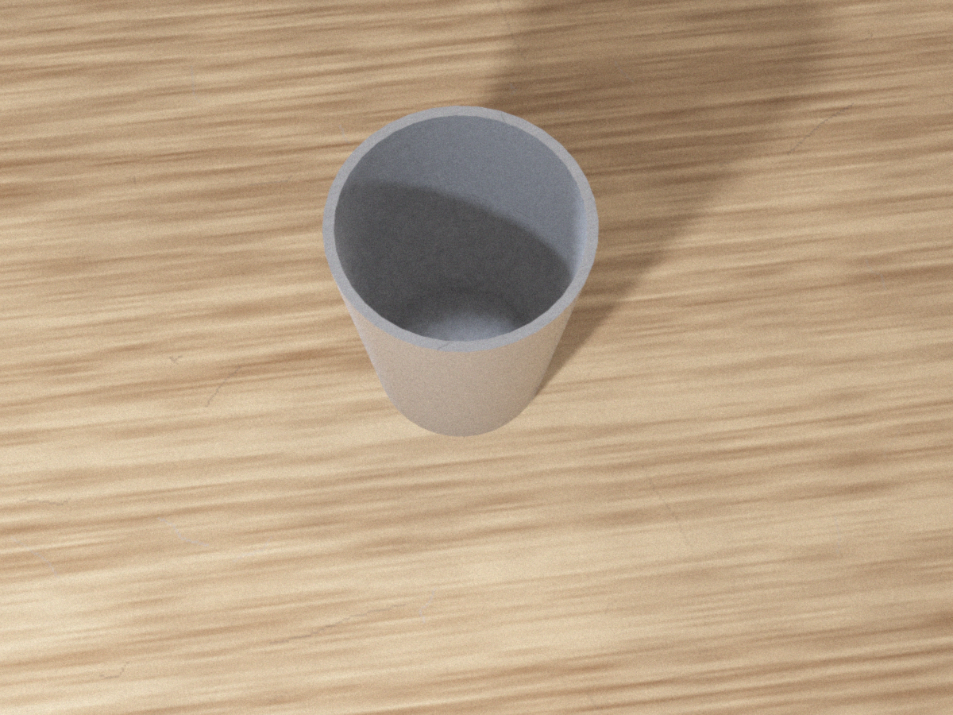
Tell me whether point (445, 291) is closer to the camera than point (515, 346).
No.
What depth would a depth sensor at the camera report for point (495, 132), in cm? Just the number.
52.3
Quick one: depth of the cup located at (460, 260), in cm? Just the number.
58.0
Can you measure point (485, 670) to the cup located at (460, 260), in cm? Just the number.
12.3
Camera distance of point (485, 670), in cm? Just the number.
55.0
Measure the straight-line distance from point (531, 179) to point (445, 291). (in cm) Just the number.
7.1
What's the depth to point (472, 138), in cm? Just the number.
52.8
